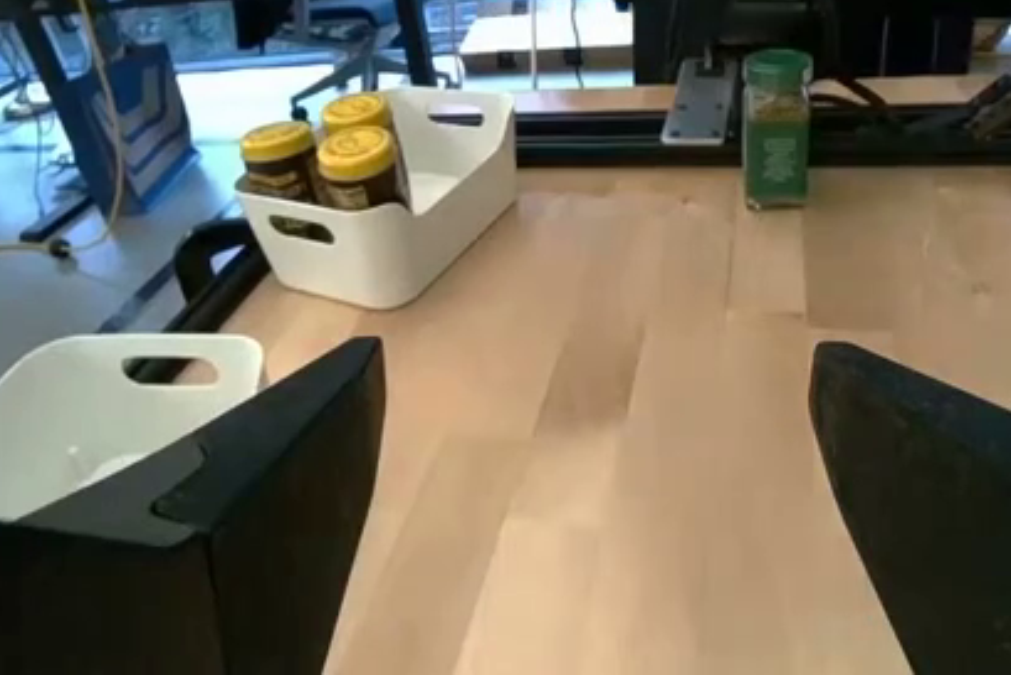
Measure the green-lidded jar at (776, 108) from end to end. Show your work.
Real size ≈ 11.0 cm
Endpoints: (773, 207), (779, 51)
Apparent size = √((779 - 773)² + (207 - 51)²) = 156 px
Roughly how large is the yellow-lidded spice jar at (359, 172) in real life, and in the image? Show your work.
Real size ≈ 5.1 cm
Endpoints: (355, 130), (363, 208)
Apparent size = √((363 - 355)² + (208 - 130)²) = 78 px
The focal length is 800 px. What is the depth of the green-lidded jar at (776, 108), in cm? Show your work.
Depth = focal length × real size / apparent size = 800 × 11.0 / 156 = 56.4 cm
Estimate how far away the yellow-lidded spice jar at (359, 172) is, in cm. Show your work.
Depth = focal length × real size / apparent size = 800 × 5.1 / 78 = 52.3 cm
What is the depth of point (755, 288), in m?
0.501
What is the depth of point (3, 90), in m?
3.580
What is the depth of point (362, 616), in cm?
34.5
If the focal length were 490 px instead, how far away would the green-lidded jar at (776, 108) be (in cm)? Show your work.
Depth = focal length × real size / apparent size = 490 × 11.0 / 156 = 34.6 cm
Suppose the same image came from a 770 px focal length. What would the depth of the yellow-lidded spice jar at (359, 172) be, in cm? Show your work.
Depth = focal length × real size / apparent size = 770 × 5.1 / 78 = 50.3 cm
